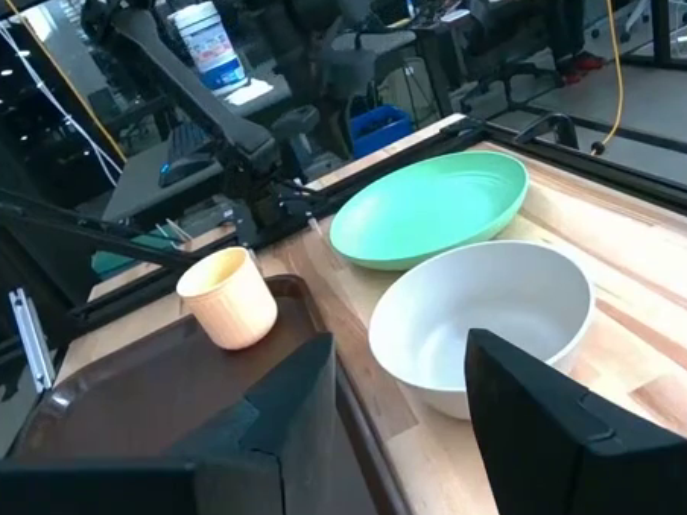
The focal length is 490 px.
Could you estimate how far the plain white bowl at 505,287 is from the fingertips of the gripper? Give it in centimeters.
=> around 35.3 cm
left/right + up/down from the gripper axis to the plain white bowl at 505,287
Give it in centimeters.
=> 12.5 cm to the right and 11.7 cm down
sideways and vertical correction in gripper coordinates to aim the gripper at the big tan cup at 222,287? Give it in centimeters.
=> 14.5 cm to the left and 14.3 cm down
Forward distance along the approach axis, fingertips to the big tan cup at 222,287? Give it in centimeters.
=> around 36.8 cm
